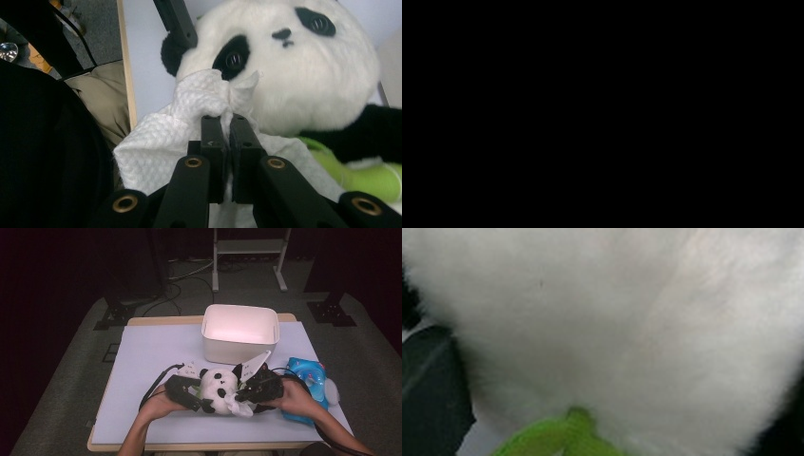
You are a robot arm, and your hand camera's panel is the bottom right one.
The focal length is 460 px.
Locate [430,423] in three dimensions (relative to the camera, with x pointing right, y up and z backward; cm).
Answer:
(-2.9, -1.3, -7.7)

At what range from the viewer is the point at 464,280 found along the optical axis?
2.93 inches

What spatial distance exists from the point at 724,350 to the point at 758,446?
24 millimetres

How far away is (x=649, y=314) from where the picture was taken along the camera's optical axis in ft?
0.234

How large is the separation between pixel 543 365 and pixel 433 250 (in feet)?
0.087

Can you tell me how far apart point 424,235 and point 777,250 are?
2.25 inches

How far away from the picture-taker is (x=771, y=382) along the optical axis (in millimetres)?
79

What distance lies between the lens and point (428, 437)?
0.251 feet

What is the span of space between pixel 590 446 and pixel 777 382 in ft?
0.112

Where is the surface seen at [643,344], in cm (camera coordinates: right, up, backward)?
(0.6, 0.0, -7.3)

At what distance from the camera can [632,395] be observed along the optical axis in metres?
0.078

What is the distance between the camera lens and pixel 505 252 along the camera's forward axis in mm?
70

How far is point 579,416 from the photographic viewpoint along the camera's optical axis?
3.27 inches

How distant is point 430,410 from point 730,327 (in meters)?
0.051

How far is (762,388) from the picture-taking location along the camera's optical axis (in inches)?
3.08

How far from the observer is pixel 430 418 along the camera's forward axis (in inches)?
3.01

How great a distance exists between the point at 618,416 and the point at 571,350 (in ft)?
0.048

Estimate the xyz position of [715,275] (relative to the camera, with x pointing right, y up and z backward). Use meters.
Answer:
(0.017, 0.010, -0.071)
